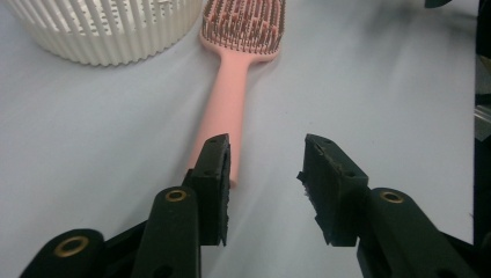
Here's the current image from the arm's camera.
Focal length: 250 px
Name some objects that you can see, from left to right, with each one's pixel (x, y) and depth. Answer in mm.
- white plastic basket: [104, 33]; 163 mm
- pink hair brush: [243, 33]; 213 mm

